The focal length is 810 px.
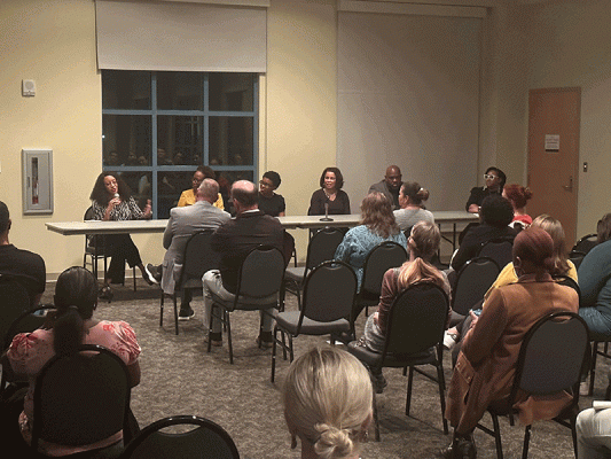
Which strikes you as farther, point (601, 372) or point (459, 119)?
point (459, 119)

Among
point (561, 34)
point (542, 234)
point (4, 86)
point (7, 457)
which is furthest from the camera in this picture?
point (561, 34)

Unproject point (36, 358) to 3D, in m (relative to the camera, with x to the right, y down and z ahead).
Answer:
(-0.98, 0.47, 2.95)

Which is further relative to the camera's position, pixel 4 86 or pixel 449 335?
pixel 4 86

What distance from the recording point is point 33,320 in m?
3.68

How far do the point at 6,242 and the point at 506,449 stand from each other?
289cm

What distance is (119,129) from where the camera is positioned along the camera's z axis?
9289 mm

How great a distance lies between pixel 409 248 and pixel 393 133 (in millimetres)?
6143

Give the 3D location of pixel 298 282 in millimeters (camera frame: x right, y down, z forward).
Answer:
(-57, 445, 6793)

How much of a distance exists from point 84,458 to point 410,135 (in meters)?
8.15

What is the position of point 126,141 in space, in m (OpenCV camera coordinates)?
(-2.05, -1.01, 9.34)

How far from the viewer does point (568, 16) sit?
10.1m

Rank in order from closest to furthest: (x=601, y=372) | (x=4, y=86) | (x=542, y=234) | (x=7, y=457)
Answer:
(x=7, y=457), (x=542, y=234), (x=601, y=372), (x=4, y=86)

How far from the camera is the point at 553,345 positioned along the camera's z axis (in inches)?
140

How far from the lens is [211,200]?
6.79 metres

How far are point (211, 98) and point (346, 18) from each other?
6.34ft

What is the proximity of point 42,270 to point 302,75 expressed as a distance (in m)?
6.01

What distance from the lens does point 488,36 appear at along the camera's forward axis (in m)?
10.8

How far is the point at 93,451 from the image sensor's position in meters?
2.89

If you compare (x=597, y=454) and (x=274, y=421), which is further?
(x=274, y=421)

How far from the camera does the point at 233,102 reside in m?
9.75

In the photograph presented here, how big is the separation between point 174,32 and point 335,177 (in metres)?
2.44

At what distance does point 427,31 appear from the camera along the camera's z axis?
411 inches
